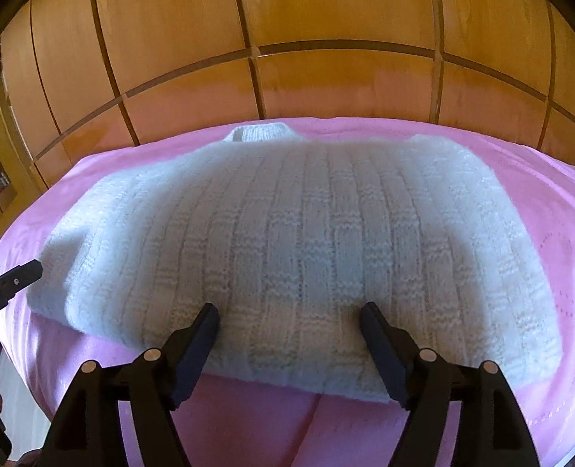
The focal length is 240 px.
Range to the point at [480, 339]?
Approx. 3.3 in.
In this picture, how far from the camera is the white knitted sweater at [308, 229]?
Approx. 5.2 in.
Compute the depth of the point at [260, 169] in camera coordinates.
Approx. 6.7 in.
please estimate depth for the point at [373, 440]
Approx. 3.4 in.
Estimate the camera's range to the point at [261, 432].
Approx. 3.9 in.
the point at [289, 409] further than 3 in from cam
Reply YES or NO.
YES.
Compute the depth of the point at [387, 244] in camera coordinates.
Approx. 4.7 in.
